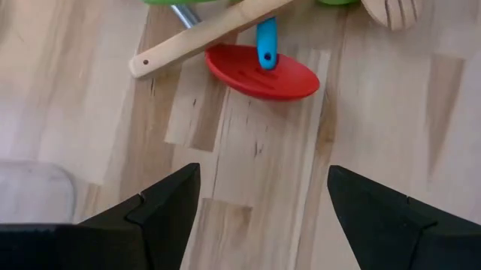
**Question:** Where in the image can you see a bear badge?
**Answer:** Not in view.

